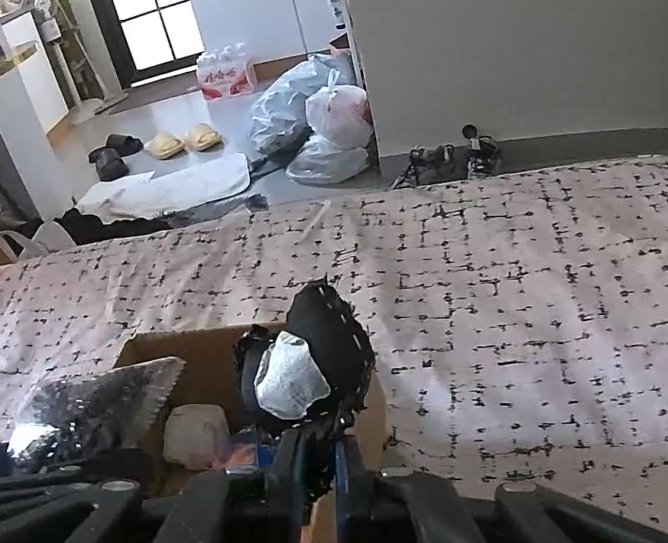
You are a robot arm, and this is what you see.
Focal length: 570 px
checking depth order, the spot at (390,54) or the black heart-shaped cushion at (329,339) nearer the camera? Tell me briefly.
The black heart-shaped cushion at (329,339).

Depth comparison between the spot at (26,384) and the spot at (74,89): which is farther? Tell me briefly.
The spot at (74,89) is deeper.

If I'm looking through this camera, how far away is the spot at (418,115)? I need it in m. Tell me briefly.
Depth: 1.52 m.

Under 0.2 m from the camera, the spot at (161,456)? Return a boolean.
False

